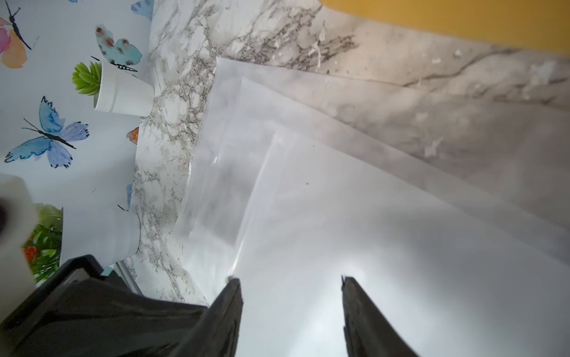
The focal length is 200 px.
For the TCP to aim directly at the yellow bin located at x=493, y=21, the required in-plane correction is 10.6 cm to the right and 10.9 cm up.
To be level with the yellow bin, the gripper must still advance 6.4 cm.
